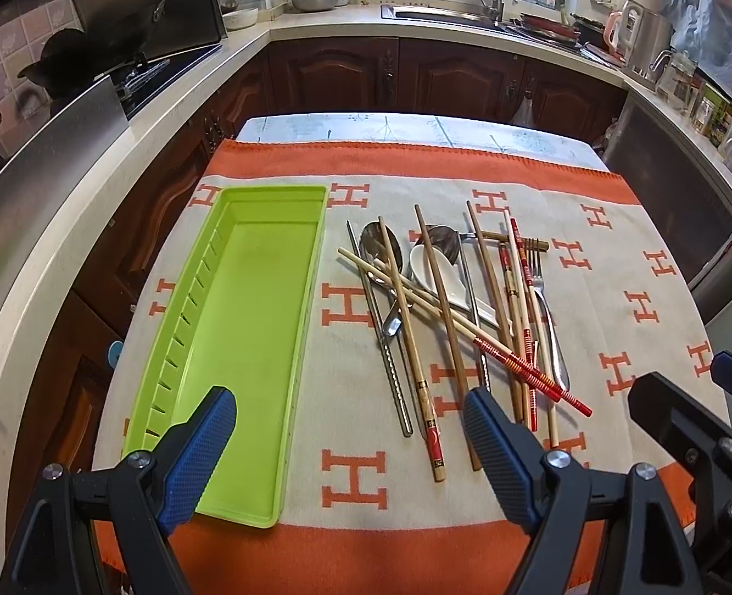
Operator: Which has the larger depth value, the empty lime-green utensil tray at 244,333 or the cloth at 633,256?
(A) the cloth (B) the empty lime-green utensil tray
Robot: (A)
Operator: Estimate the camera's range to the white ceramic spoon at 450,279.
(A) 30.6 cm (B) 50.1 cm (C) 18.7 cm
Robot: (A)
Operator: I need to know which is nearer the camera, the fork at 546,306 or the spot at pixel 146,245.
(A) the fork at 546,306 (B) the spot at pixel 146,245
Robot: (A)
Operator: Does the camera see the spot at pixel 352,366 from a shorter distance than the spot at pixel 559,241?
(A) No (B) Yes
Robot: (B)
